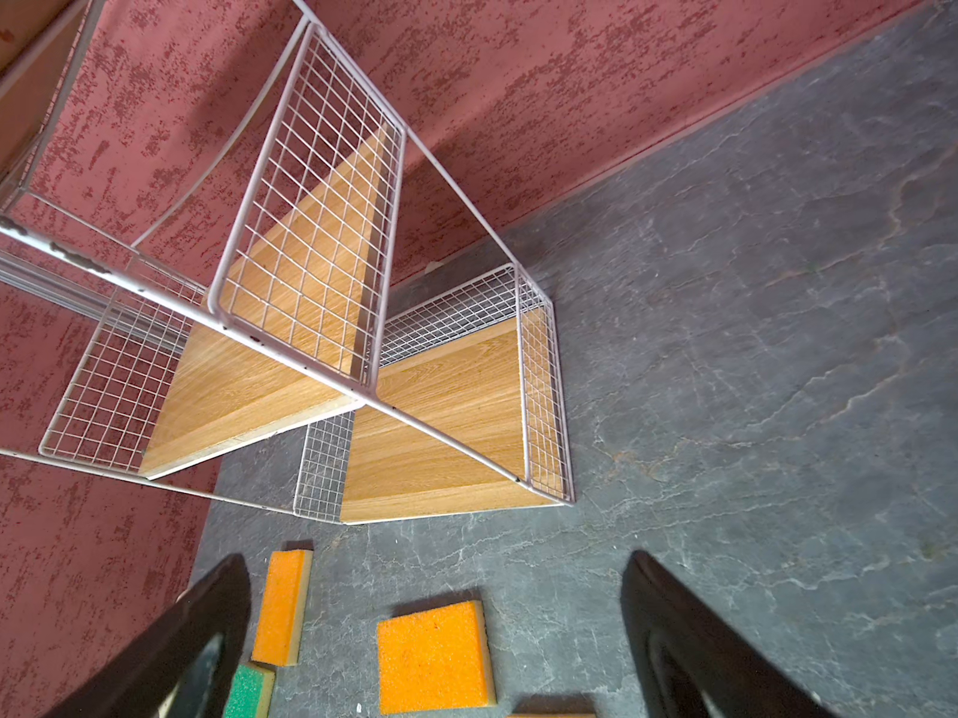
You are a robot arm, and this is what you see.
[request] sideways and vertical correction to aim the gripper at the rectangular orange foam sponge seen at x=430, y=644? (Unit: millimetres) Roughly is fine. Return JSON. Use signs: + is right and up.
[reply] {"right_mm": 4, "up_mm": -296}
[request] How deep is the rectangular orange foam sponge seen at x=430, y=644 relative to the fingertips, in the gripper's pointing direction? (Unit: millimetres) Roughly is fine. Return JSON.
[reply] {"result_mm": 150}
